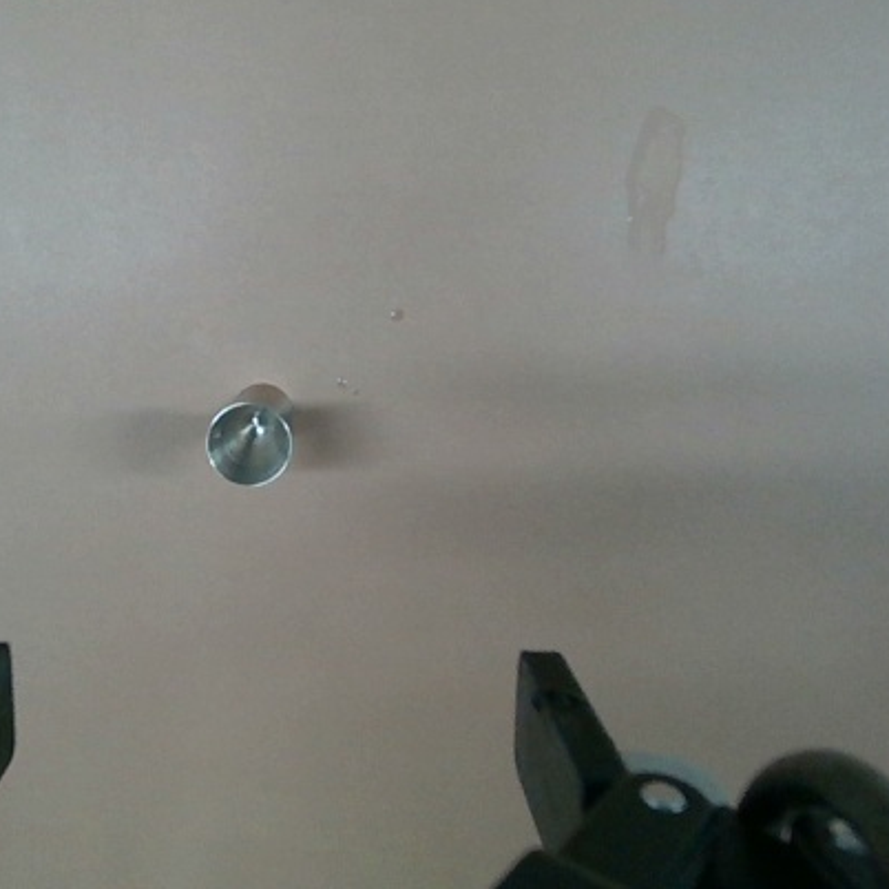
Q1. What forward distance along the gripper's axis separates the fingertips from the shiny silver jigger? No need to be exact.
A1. Looks like 36 cm.

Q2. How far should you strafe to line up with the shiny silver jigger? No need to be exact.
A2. About 3 cm left.

